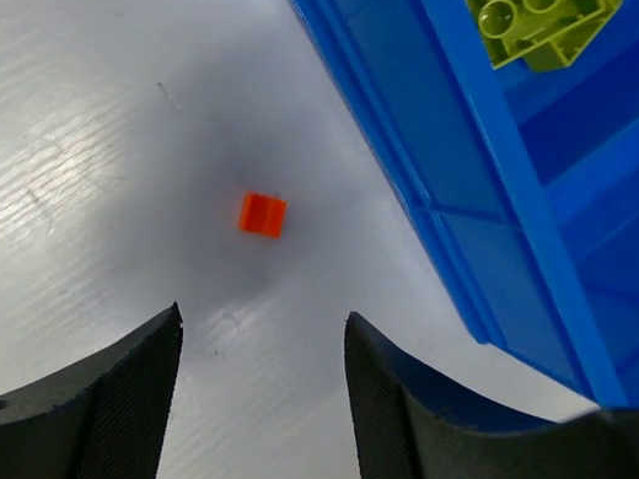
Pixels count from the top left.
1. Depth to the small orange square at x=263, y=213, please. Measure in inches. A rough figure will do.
8 in
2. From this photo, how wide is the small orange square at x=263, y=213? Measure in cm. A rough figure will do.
2 cm
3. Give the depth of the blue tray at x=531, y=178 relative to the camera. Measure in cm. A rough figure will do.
14 cm
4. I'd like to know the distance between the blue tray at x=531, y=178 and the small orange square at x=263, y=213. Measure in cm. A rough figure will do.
10 cm
